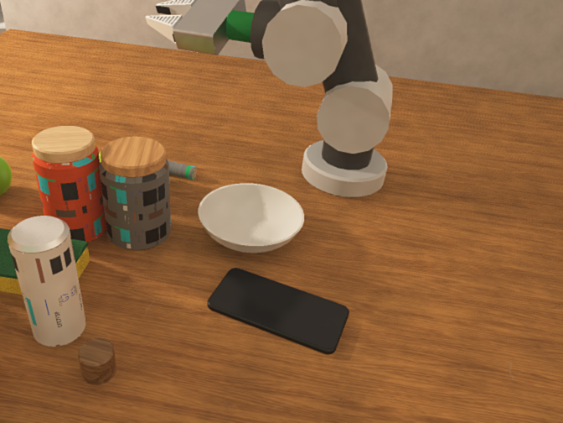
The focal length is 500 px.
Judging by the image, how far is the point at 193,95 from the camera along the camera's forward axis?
1.053 metres

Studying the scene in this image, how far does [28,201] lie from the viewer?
27.46 inches

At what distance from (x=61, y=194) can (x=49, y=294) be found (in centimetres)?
16.2

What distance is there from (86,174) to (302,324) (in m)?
0.306

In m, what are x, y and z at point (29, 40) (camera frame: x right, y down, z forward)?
(-0.635, -0.430, 1.232)

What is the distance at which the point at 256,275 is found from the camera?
2.008 ft

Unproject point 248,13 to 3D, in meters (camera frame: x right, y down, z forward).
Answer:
(-0.046, -0.277, 0.700)

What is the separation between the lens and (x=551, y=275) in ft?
2.255

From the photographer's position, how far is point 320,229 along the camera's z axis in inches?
28.19

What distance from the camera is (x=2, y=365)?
1.572 ft

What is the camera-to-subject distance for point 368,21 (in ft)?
3.903

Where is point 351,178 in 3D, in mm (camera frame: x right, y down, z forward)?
(106, -50, 771)

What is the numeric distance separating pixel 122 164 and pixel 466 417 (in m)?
0.444

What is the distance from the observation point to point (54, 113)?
36.34 inches

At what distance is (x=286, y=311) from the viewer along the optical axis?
1.868 feet
